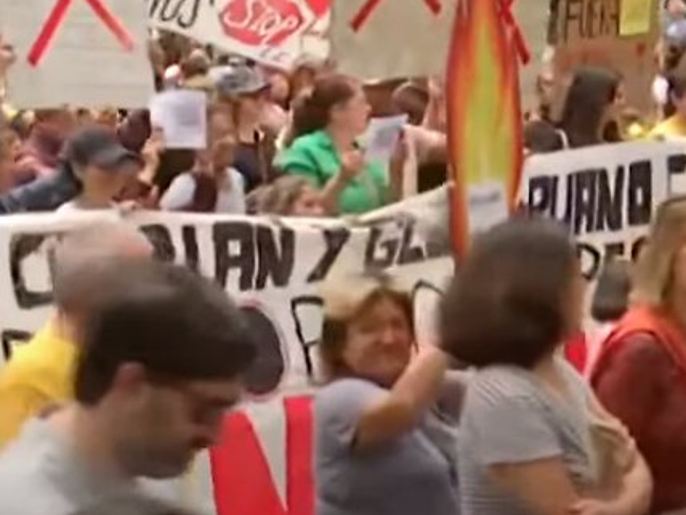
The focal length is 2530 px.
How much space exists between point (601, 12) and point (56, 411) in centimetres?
749

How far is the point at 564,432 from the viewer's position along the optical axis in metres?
4.17

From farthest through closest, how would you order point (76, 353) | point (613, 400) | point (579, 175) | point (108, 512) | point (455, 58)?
point (579, 175) > point (455, 58) > point (613, 400) > point (76, 353) > point (108, 512)

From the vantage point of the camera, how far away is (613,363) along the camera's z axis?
4.76 meters

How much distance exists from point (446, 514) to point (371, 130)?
459 cm

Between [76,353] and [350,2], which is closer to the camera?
[76,353]

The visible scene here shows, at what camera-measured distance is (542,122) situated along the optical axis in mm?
9229

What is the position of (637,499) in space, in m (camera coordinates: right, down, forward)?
(0.49, 0.40, 4.19)

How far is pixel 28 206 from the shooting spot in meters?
8.93

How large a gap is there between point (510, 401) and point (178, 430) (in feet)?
2.81

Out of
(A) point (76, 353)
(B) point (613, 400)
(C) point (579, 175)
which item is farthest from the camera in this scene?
(C) point (579, 175)

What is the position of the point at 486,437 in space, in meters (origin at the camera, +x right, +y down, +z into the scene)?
(0.24, 0.30, 4.18)

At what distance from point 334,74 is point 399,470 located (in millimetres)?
4442

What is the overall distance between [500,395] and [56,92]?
11.2 feet

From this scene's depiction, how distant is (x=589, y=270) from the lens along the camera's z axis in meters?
7.35

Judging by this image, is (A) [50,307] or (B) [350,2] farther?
(B) [350,2]

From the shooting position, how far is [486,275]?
429 centimetres

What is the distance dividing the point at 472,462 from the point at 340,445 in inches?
20.3

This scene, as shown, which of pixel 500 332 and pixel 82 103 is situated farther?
pixel 82 103

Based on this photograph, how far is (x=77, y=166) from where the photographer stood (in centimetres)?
740

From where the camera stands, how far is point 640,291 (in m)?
4.89

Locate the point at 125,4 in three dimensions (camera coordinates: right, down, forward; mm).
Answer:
(-630, -739, 7448)

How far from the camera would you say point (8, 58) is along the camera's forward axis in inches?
302
